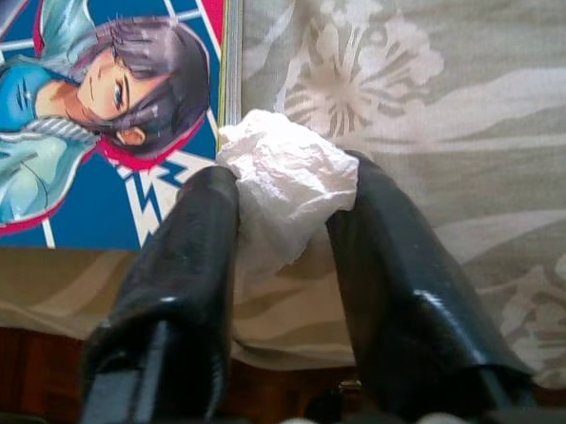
- Range to the spot at [178, 92]?
[A] 5 in
[B] 10 in
[C] 14 in
[D] 7 in
- [A]
- distance from camera to the spot at [286, 200]?
[A] 2 in
[B] 4 in
[C] 12 in
[D] 7 in
- [B]
- Which of these two is further from the camera: the spot at [224, 11], the spot at [417, 214]?
[A] the spot at [224, 11]
[B] the spot at [417, 214]
- [A]
- need distance the spot at [23, 400] to the spot at [417, 214]
[A] 25 in
[B] 40 in
- [B]
- How far away from the viewer does the spot at [556, 339] sit?
[A] 8 in
[B] 5 in
- [B]
